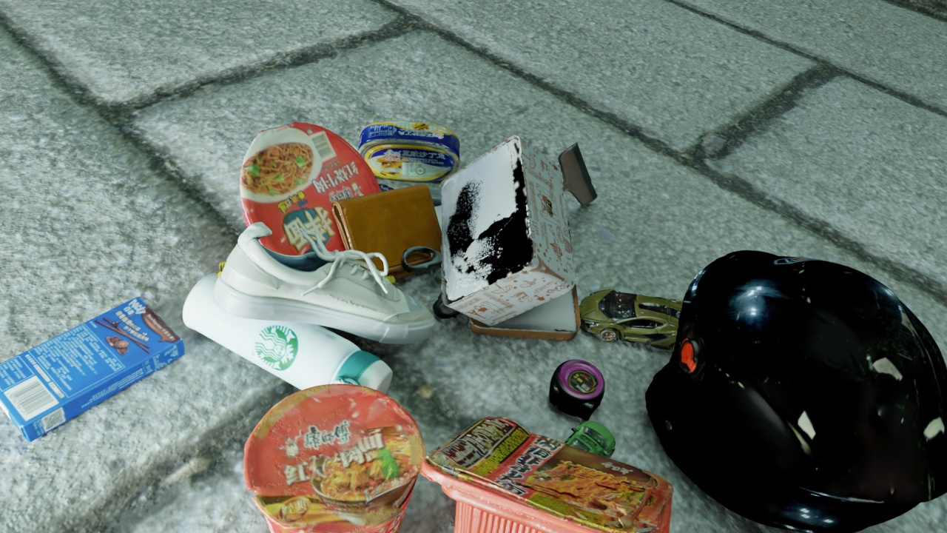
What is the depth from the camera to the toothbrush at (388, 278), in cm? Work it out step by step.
Opposite edges: (218, 268), (394, 276)
Real span across the view ≈ 19.1 cm
Apparent span = √((394 - 218)² + (276 - 268)²) = 176 px
Focal length ≈ 680 px
Depth = focal length × real span / apparent span = 680 × 19.1 / 176 = 73.8 cm
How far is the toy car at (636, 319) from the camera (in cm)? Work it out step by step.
Opposite edges: (579, 309), (678, 324)
Real span across the view ≈ 11.8 cm
Apparent span = √((678 - 579)² + (324 - 309)²) = 100 px
Depth = focal length × real span / apparent span = 680 × 11.8 / 100 = 80.2 cm
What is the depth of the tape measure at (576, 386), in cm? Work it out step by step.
Opposite edges: (586, 361), (566, 414)
Real span across the view ≈ 5.9 cm
Apparent span = √((586 - 566)² + (414 - 361)²) = 57 px
Depth = focal length × real span / apparent span = 680 × 5.9 / 57 = 70.4 cm
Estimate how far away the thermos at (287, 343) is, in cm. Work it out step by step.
Opposite edges: (188, 294), (385, 391)
Real span across the view ≈ 22.2 cm
Apparent span = √((385 - 188)² + (391 - 294)²) = 220 px
Depth = focal length × real span / apparent span = 680 × 22.2 / 220 = 68.6 cm
